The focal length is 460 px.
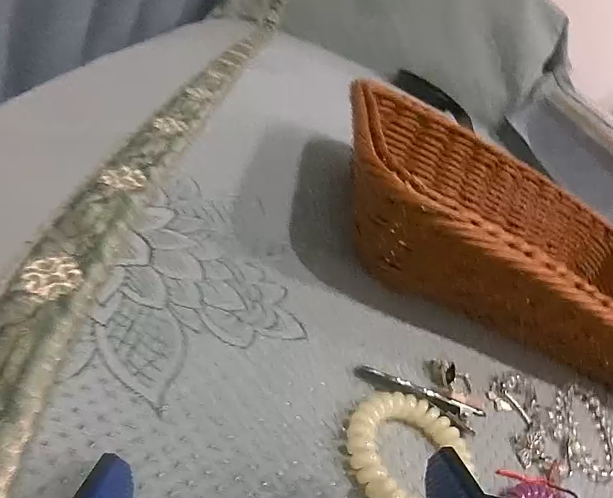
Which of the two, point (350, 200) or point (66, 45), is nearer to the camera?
point (350, 200)

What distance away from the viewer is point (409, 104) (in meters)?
0.33

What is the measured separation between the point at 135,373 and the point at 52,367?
0.093 ft

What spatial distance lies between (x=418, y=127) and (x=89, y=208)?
0.806ft

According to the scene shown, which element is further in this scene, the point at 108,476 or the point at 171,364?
the point at 171,364

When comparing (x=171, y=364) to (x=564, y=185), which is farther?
(x=564, y=185)

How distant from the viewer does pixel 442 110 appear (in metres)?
0.99

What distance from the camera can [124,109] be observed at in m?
0.31

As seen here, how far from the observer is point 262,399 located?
15.1cm

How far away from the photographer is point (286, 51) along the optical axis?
0.75m

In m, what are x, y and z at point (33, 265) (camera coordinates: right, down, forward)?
(-0.108, 0.002, 0.160)

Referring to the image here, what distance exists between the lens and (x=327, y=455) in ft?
0.46

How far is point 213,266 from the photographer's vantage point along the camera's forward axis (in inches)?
7.77

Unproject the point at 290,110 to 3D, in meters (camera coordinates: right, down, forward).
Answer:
(-0.014, -0.132, 0.422)

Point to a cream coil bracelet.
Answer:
[394,450]

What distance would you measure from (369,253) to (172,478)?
149mm

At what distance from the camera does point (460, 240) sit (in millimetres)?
183

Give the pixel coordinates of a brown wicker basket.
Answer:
(506, 227)

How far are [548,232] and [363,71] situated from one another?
66.8 cm
